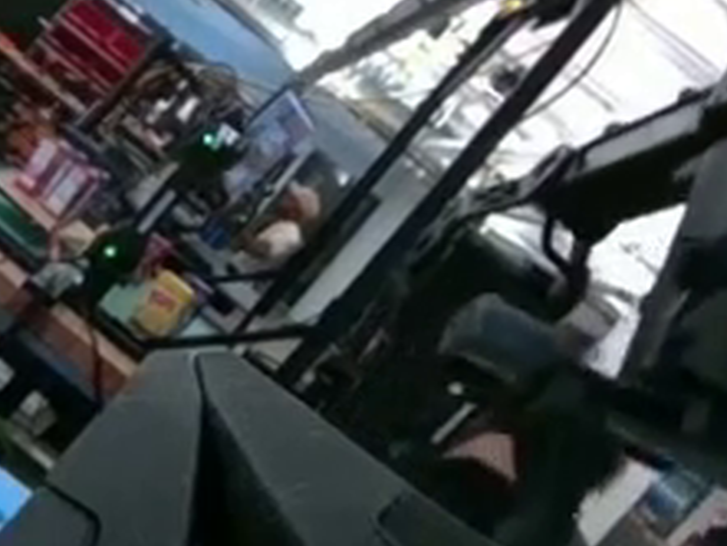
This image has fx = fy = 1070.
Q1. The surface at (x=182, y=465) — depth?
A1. 3.1 inches

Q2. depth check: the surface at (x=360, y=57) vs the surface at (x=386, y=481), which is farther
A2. The surface at (x=360, y=57)

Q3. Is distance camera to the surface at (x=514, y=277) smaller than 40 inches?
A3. Yes

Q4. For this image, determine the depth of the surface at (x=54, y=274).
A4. 69.0 inches

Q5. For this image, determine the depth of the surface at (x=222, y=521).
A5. 3.5 inches

